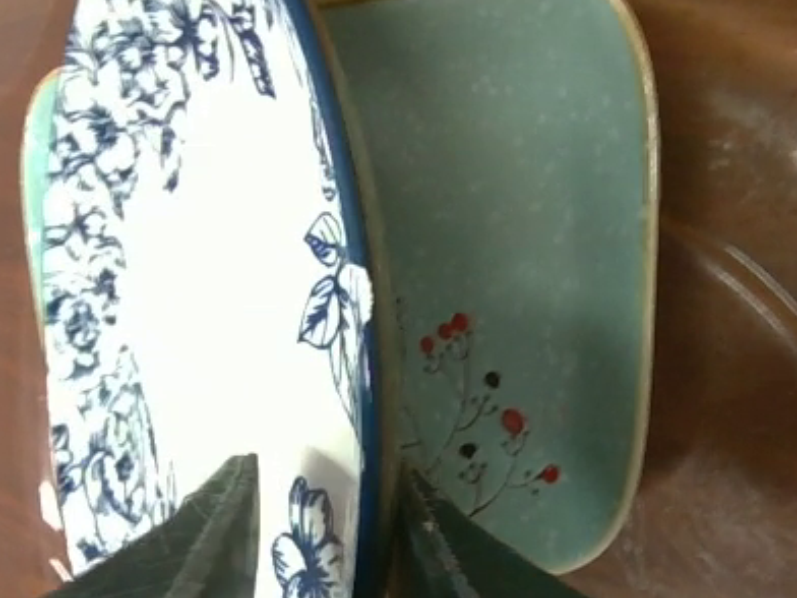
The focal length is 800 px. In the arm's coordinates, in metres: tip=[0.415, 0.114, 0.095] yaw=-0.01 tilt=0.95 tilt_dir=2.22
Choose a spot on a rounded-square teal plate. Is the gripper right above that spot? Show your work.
Rounded-square teal plate: at (523, 180)
Where the gripper would land: (317, 470)
Error right in the image ≈ 0.010 m
Error up in the image ≈ 0.055 m
Image right, in the arm's axes = (cos(yaw), sin(yaw)) = (cos(-0.01), sin(-0.01)) = (1.000, -0.010)
Image up, in the arm's axes = (-sin(yaw), cos(yaw)) = (0.010, 1.000)
Move = error right × image right + error up × image up = 0.010 × (1.000, -0.010) + 0.055 × (0.010, 1.000) = (0.011, 0.055) m
Goal = tip + move = (0.415, 0.114) + (0.011, 0.055) = (0.426, 0.169) m
Length of the move = √(0.011² + 0.055²) = 0.056 m
Lined up (within 0.02 m)? 0.056 ≥ 0.02, so no
